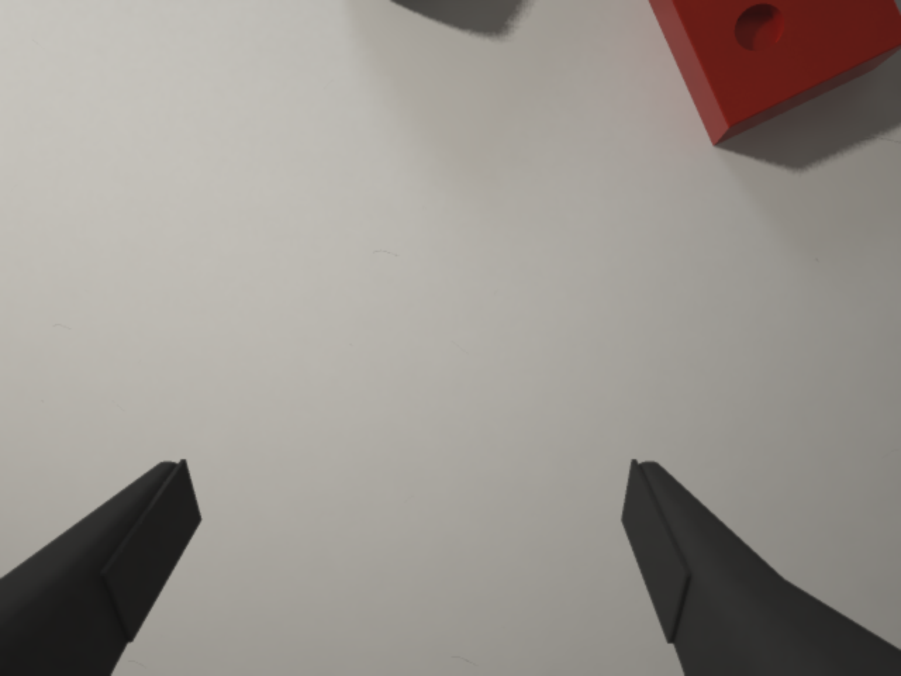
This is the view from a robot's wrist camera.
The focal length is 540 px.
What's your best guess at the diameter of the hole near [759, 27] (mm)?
14
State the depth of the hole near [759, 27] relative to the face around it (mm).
6
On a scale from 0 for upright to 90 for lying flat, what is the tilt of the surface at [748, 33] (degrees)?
90
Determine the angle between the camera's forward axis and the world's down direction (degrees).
16
